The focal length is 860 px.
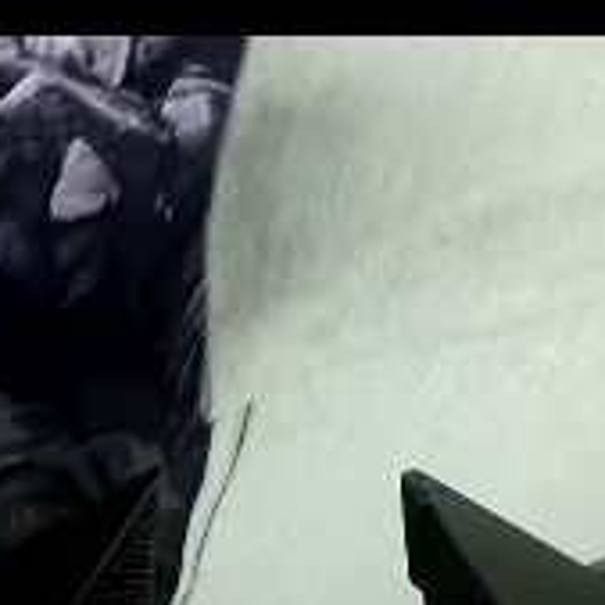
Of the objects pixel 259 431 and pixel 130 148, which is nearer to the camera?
pixel 130 148

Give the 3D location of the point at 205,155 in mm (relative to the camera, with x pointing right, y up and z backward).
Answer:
(-23, 34, -203)

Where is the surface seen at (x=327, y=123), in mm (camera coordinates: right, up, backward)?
(6, 45, -219)

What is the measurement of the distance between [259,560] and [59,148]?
187mm

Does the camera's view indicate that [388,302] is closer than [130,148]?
No

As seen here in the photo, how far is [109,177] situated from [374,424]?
149mm

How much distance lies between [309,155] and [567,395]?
19.9 centimetres

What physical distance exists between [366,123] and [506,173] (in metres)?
0.06

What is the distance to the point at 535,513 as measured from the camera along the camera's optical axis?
41.8 cm

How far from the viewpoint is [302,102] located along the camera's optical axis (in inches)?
8.28

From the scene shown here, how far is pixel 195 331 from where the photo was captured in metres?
0.23

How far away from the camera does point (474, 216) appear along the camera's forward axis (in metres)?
0.27

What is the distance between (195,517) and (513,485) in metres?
0.17

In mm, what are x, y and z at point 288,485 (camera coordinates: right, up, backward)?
(-5, -63, -296)

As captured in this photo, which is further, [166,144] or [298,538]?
[298,538]

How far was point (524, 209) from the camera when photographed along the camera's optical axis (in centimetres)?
28.1

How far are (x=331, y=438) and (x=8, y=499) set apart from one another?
0.11 metres

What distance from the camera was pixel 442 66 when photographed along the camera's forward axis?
0.23 metres

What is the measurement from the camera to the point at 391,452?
0.32 meters

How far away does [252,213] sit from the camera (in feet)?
0.72

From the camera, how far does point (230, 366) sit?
0.25 metres
